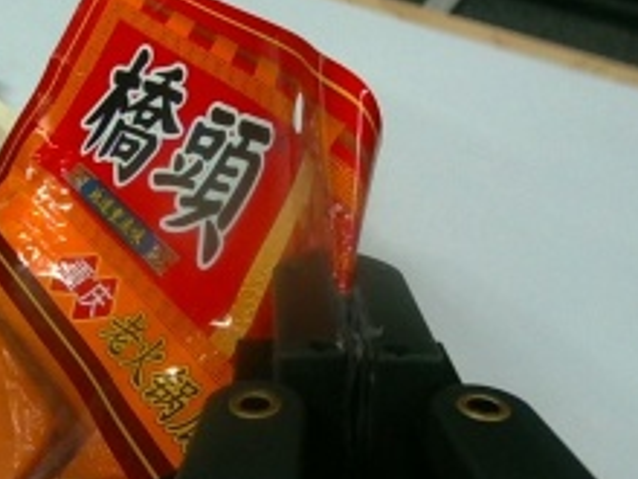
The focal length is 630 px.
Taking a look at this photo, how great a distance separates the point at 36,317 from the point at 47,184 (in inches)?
1.44

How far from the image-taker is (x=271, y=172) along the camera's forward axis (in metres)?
0.127

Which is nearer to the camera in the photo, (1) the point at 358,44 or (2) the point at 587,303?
(2) the point at 587,303

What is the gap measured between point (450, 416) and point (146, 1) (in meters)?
0.140

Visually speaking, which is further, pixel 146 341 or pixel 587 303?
pixel 587 303

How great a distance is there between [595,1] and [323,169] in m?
1.866

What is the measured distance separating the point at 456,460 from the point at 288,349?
0.081ft

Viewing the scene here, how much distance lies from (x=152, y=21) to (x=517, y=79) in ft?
0.806

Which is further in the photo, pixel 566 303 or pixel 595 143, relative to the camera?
pixel 595 143

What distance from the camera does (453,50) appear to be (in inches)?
14.64

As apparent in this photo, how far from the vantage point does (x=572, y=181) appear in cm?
30.5

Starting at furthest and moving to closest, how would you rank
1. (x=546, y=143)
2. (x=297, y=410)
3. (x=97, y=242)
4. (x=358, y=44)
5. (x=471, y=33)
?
(x=471, y=33) → (x=358, y=44) → (x=546, y=143) → (x=97, y=242) → (x=297, y=410)

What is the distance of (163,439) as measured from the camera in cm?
11.5

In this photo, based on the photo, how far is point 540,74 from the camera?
0.362 meters

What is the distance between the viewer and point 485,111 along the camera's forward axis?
1.104 feet

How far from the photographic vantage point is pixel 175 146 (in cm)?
14.6

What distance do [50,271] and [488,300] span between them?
16.9 cm

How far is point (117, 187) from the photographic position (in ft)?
0.495

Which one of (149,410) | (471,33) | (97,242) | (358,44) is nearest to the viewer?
(149,410)

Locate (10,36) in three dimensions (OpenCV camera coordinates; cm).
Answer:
(-17.6, -11.5, 35.1)

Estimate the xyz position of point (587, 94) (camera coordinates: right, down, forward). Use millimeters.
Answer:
(142, -77, 353)

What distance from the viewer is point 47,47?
346mm

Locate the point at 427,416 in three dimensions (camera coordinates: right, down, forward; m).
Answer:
(0.012, 0.021, 0.073)
